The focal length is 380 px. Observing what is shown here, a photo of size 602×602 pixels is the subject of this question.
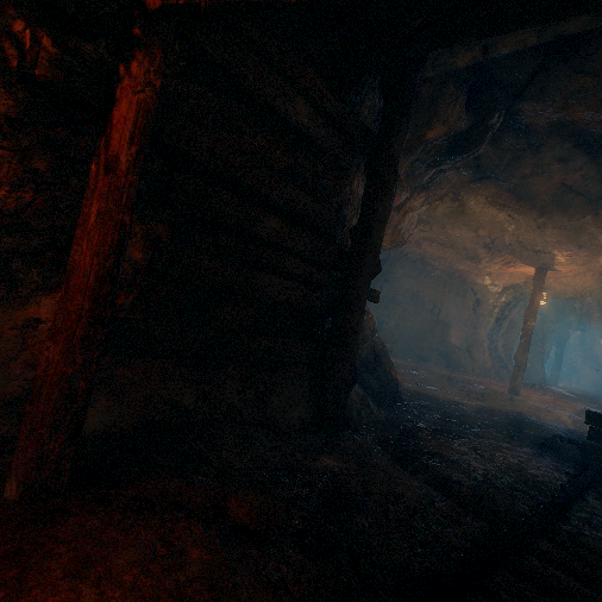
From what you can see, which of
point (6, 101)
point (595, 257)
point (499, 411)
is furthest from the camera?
point (595, 257)

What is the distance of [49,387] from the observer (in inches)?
80.6

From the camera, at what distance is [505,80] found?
17.0 ft

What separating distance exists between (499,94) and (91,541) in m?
6.57

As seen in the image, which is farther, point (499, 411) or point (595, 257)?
point (595, 257)

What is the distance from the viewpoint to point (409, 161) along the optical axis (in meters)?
6.27

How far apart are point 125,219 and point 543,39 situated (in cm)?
437

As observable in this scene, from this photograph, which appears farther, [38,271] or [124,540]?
[38,271]

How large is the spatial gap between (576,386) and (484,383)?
19.3 m

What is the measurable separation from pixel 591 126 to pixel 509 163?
1.72 m

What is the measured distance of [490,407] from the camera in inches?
349

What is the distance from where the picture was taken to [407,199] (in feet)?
27.4

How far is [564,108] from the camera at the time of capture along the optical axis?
5.14 metres

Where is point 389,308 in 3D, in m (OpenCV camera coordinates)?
(5.07, 0.45, 21.34)

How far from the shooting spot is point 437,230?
1174cm

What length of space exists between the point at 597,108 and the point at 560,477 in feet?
15.9

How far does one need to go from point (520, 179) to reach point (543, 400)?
9431 millimetres

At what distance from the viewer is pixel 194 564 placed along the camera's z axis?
173 cm

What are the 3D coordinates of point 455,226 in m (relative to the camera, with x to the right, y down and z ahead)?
(4.41, -2.12, 10.64)

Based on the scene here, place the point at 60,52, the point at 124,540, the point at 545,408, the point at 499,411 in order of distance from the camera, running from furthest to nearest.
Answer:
1. the point at 545,408
2. the point at 499,411
3. the point at 60,52
4. the point at 124,540

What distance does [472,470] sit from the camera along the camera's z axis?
3785mm

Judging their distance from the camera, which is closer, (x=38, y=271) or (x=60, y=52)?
(x=60, y=52)

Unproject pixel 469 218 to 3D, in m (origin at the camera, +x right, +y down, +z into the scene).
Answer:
(4.48, -2.19, 9.88)
